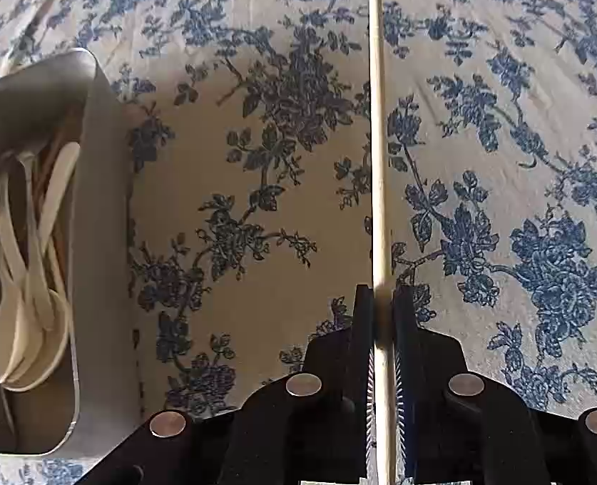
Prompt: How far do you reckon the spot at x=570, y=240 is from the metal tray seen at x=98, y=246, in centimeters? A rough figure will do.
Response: roughly 23 cm

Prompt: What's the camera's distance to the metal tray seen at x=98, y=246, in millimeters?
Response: Close to 184 mm.

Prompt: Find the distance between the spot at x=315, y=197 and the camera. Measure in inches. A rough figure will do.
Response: 9 in from the camera.

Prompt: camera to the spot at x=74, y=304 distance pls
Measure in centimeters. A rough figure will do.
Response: Close to 15 cm.

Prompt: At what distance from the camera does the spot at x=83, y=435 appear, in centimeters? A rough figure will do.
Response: Around 14 cm.

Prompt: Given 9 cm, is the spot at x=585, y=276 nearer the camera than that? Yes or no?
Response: no

